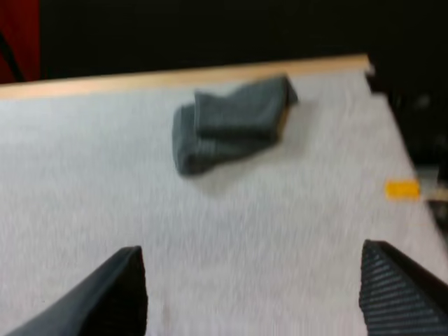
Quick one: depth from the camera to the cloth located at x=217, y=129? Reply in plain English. The cloth located at x=217, y=129 appears at a camera distance of 54.1 cm.
